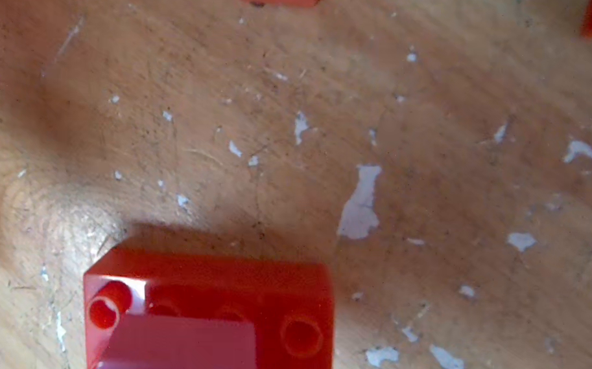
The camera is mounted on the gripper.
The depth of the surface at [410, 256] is 12.8cm.
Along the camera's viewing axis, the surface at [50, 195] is 12.2cm out.
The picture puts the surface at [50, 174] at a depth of 12.1cm.
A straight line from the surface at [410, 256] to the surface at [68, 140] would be 10.1cm long.
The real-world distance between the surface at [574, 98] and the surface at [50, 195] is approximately 14.0cm.
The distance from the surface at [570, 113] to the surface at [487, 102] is 1.8cm.
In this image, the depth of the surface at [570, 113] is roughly 12.3cm.
